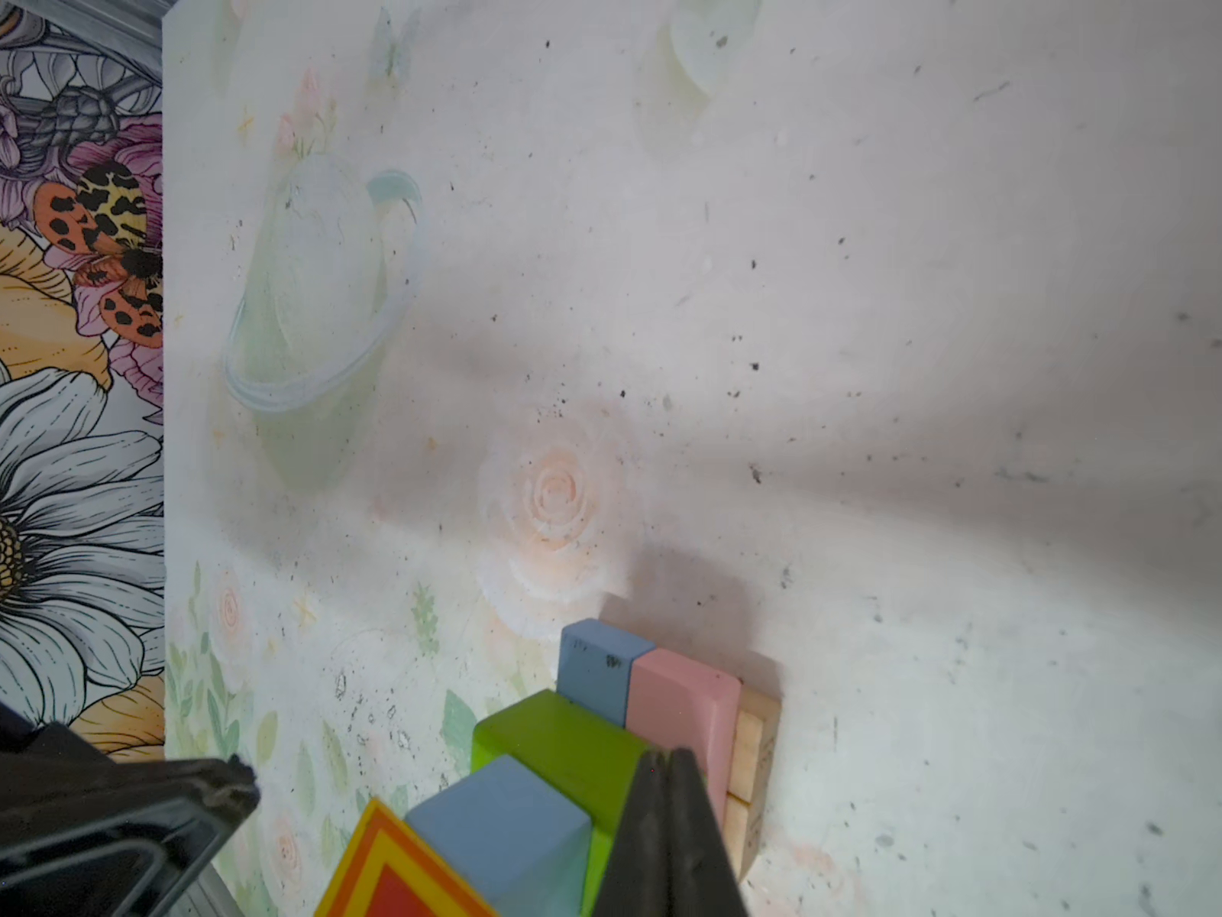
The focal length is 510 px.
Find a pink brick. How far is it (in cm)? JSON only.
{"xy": [682, 695], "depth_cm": 14.1}
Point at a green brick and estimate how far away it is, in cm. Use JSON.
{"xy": [570, 746], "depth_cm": 14.1}
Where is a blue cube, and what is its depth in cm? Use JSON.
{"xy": [600, 651], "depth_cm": 15.7}
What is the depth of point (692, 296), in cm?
16.9
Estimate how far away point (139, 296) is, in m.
0.505
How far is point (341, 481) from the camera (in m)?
0.304
